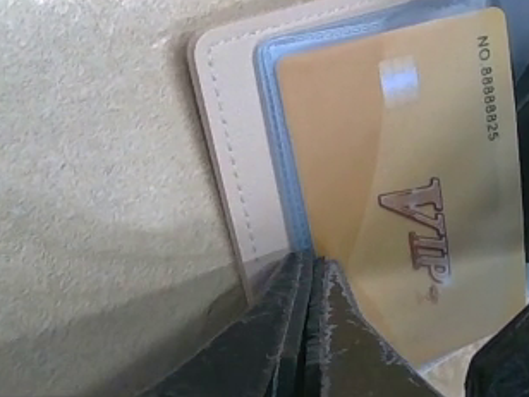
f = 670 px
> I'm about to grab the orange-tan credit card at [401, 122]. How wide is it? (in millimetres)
52 millimetres.
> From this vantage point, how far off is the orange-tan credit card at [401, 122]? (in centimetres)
14.8 centimetres.
